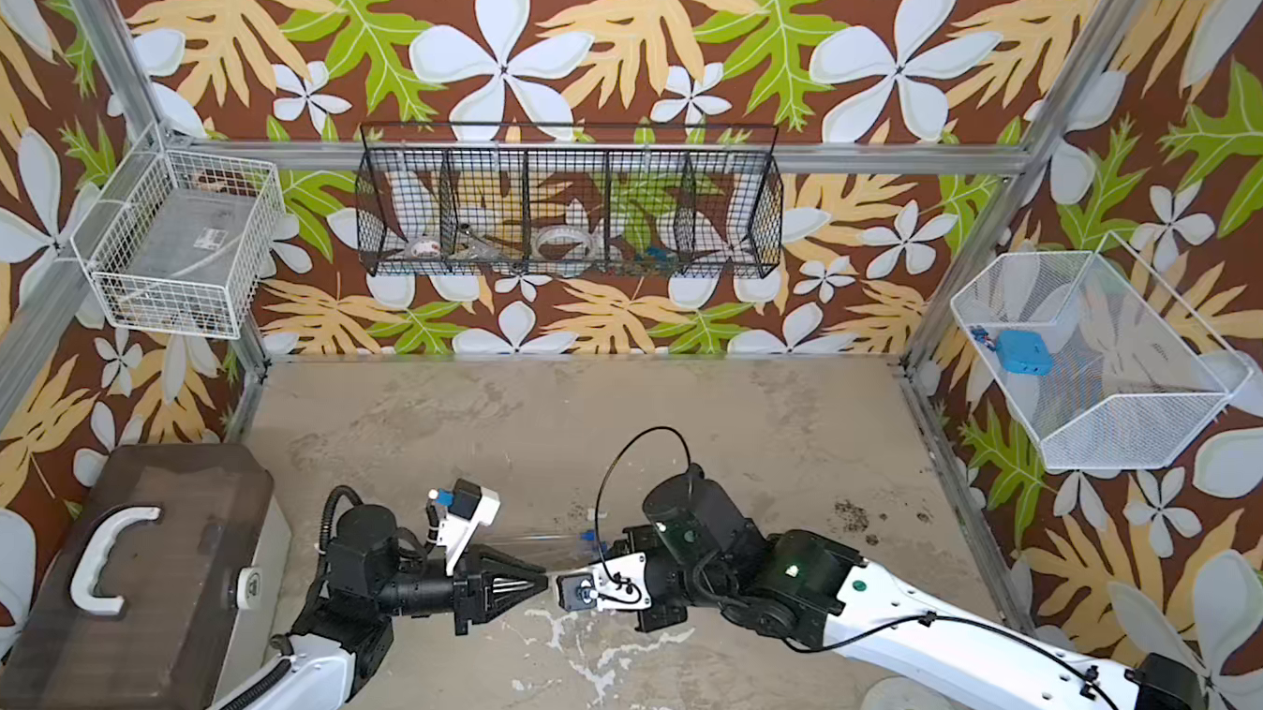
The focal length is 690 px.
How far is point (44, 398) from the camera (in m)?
0.748
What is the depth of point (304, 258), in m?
1.103
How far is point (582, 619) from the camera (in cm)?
92.7
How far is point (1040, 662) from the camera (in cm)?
45.2
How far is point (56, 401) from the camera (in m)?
0.768
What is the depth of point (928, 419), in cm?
120.0
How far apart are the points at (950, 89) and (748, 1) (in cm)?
30.9
